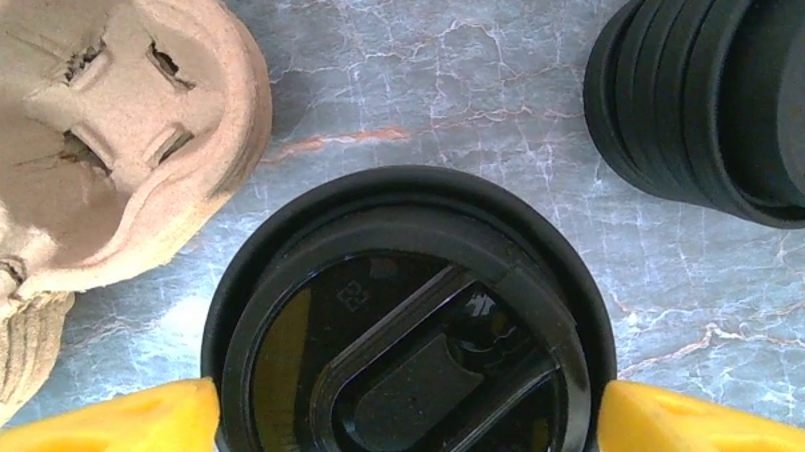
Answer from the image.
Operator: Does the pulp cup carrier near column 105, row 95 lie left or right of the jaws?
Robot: Left
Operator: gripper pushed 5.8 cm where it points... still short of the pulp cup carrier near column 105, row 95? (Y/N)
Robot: Y
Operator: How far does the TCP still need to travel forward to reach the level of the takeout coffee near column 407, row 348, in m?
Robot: 0.009 m
